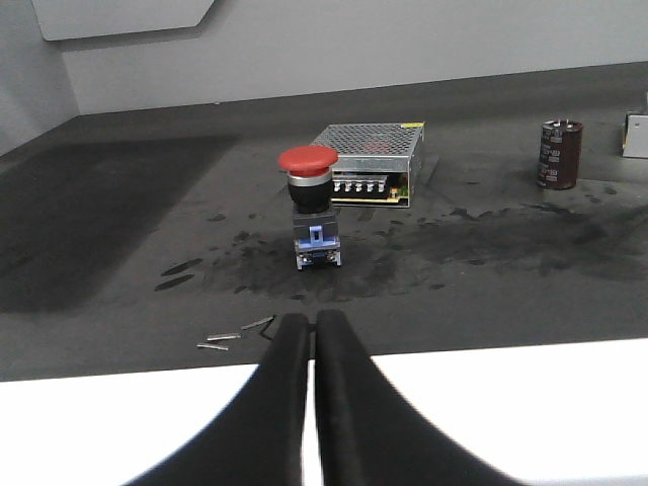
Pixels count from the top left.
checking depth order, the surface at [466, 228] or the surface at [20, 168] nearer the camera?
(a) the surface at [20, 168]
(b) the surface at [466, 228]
b

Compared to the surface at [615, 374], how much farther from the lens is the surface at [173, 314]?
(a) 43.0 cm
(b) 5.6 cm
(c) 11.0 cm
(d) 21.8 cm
c

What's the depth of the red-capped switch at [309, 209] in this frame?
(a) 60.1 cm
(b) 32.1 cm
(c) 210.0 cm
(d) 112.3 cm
b

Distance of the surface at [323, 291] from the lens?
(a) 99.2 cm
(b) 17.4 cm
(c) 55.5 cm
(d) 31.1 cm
d

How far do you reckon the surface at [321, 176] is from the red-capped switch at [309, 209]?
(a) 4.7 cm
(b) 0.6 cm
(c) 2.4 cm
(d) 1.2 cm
c

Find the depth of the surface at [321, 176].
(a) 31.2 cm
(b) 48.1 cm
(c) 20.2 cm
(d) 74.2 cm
a

